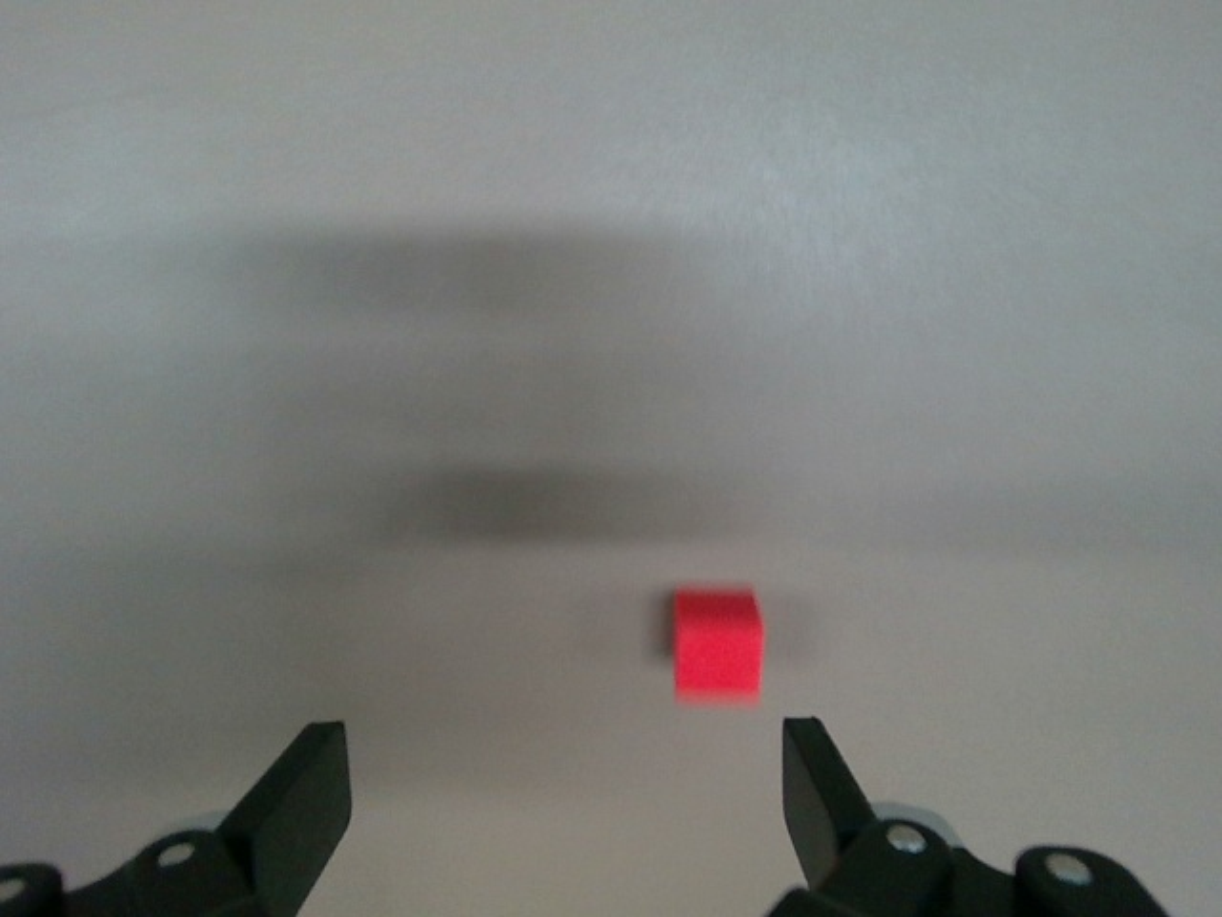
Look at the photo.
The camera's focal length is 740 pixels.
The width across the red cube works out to 4 cm.
